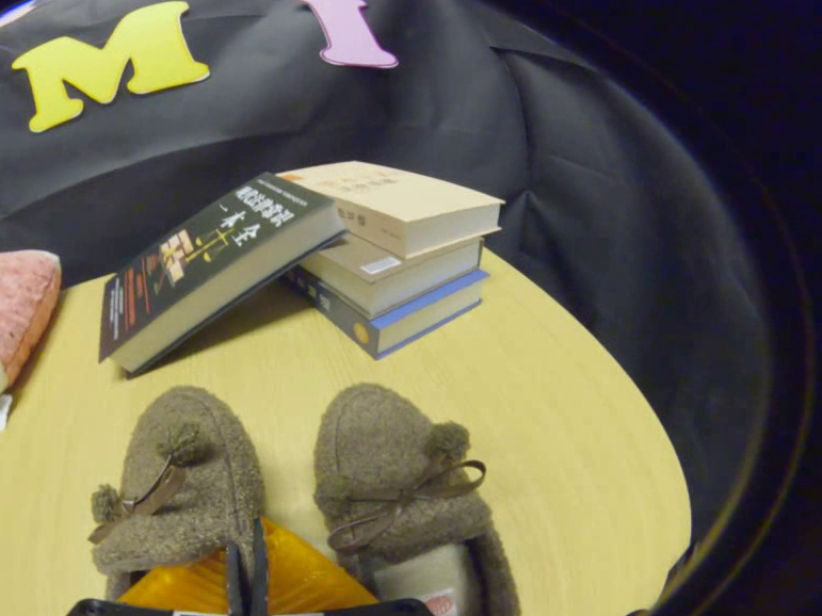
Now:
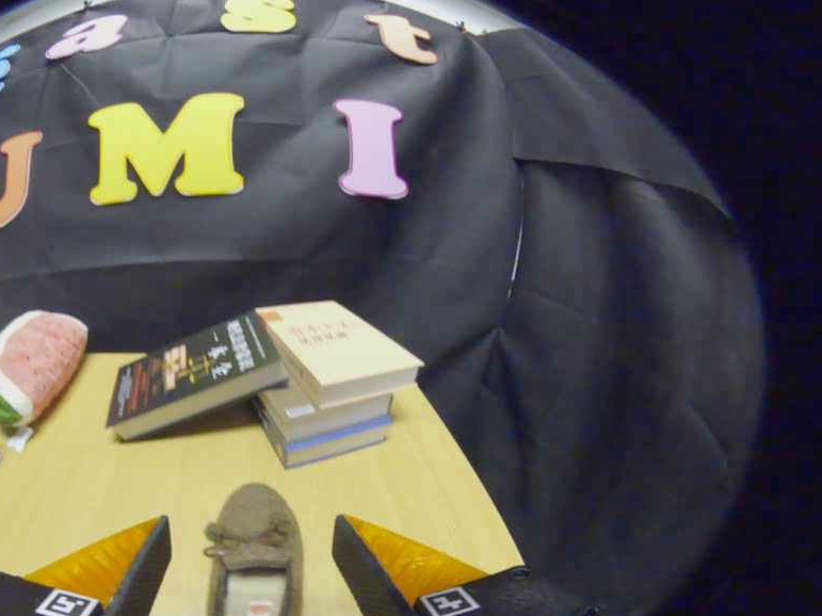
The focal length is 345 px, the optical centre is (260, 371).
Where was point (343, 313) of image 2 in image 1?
[375, 167]
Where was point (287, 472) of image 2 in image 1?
[380, 362]
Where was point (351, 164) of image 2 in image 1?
[328, 40]
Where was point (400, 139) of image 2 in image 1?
[372, 20]
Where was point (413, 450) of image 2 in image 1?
[517, 311]
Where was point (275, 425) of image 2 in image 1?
[345, 298]
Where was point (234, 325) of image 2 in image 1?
[244, 191]
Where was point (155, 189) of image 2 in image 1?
[104, 97]
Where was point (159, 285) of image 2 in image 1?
[133, 190]
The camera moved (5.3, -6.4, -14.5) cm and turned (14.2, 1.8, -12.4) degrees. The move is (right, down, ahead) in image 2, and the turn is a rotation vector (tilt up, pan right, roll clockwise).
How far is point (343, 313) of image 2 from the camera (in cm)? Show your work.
Match in image 1: (375, 167)
Lens distortion: too large to triangulate
Depth by eye ~ 59.4 cm
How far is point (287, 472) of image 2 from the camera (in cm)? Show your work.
Match in image 1: (380, 362)
Lens distortion: too large to triangulate
Depth by eye ~ 42.4 cm
